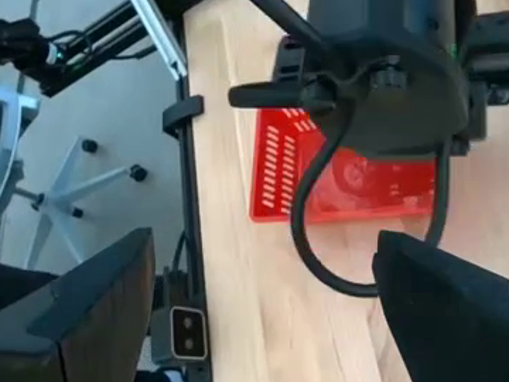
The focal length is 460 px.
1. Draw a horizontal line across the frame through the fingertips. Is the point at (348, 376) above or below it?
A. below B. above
A
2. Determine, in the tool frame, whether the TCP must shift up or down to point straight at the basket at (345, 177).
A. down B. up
A
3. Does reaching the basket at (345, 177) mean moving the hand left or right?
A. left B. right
B
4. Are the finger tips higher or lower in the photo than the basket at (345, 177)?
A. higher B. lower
B
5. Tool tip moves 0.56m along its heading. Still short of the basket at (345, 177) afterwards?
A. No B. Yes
A
